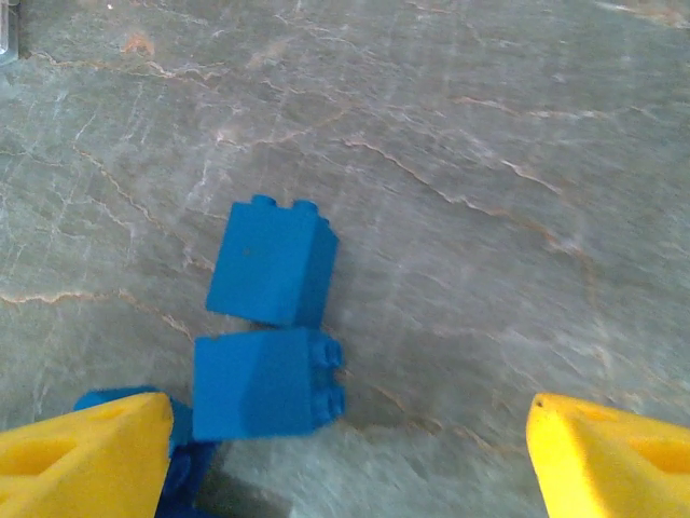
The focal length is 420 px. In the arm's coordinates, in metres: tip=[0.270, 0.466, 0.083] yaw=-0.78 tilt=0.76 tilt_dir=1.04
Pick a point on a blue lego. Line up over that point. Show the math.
Blue lego: pixel (276, 256)
Spot straight below the gripper: (390, 399)
Offset right in the image ≈ -0.032 m
Offset up in the image ≈ 0.046 m
Image right, in the arm's axes = (cos(yaw), sin(yaw)) = (cos(-0.78), sin(-0.78)) = (0.711, -0.703)
Image up, in the arm's axes = (-sin(yaw), cos(yaw)) = (0.703, 0.711)
Move = offset right × image right + offset up × image up = -0.032 × (0.711, -0.703) + 0.046 × (0.703, 0.711) = (0.010, 0.055) m
Goal = tip + move = (0.270, 0.466) + (0.010, 0.055) = (0.280, 0.521) m
Distance to move = √(0.010² + 0.055²) = 0.056 m
Lined up already (within 0.02 m)? 0.056 ≥ 0.02, so no
